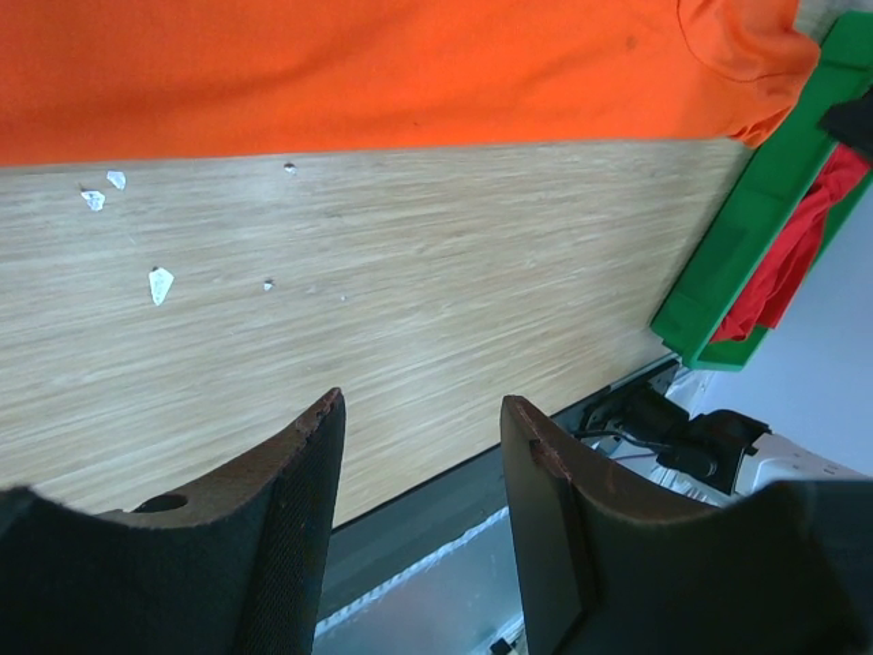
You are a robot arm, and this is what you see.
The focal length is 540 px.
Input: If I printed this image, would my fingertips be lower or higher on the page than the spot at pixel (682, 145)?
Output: lower
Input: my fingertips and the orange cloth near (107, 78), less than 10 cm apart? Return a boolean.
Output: false
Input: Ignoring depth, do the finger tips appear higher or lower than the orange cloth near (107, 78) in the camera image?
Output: lower
